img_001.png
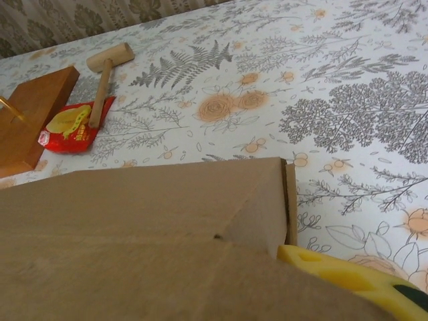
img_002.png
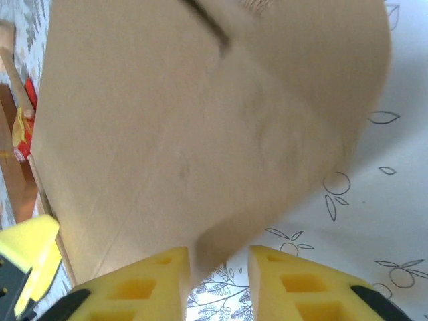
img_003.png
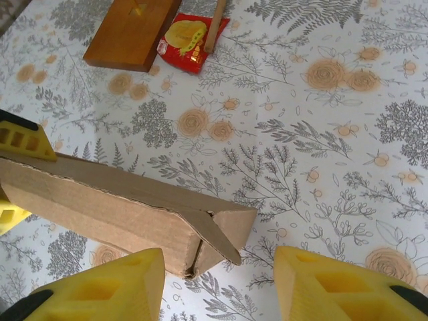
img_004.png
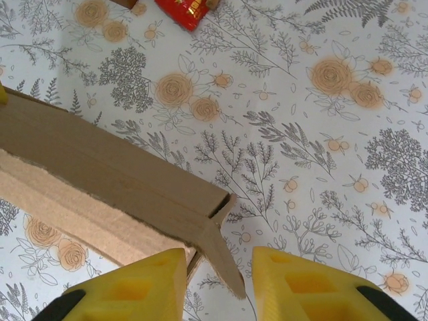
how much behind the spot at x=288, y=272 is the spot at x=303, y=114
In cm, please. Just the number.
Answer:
20.5
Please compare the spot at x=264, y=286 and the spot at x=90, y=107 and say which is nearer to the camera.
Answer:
spot at x=264, y=286
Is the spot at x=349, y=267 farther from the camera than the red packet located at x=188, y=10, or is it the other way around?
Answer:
red packet located at x=188, y=10
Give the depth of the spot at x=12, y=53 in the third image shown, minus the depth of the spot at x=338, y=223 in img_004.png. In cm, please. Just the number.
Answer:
25.1
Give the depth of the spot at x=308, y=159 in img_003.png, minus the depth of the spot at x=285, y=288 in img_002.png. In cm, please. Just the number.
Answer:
21.9
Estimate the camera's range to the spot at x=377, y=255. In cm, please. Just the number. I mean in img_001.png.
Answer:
16.8
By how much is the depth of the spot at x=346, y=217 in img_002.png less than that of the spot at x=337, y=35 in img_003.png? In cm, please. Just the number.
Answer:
23.4
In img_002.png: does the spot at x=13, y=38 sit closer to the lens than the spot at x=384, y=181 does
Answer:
nope
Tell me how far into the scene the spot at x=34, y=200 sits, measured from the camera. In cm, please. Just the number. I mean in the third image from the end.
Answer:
38.3
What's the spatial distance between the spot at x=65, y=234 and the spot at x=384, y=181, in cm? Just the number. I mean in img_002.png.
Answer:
23.3
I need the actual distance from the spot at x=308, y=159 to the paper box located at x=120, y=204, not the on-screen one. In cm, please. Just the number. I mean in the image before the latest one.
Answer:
20.9
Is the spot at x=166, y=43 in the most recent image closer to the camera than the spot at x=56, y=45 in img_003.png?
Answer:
yep
